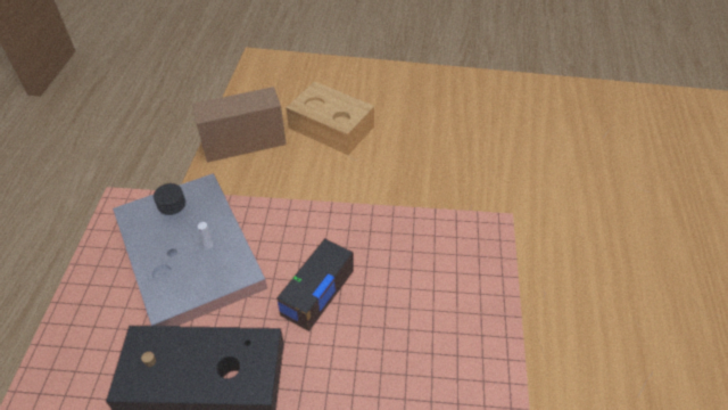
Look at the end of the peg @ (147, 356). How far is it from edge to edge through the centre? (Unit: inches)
roughly 0.3 inches
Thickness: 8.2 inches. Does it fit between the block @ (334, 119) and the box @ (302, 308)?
no
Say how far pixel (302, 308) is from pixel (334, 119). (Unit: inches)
roughly 9.1 inches
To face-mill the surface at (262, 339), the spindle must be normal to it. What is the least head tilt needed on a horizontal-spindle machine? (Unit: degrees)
roughly 90°
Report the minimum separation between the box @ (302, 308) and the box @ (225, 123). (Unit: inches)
roughly 6.0 inches
